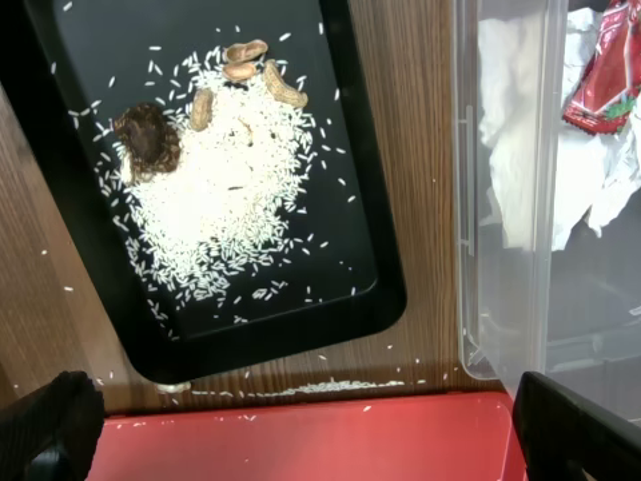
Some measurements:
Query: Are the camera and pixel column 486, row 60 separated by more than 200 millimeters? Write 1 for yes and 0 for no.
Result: 1
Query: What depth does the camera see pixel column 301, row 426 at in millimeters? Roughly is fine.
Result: 359
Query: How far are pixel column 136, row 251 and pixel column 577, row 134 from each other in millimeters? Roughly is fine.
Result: 294
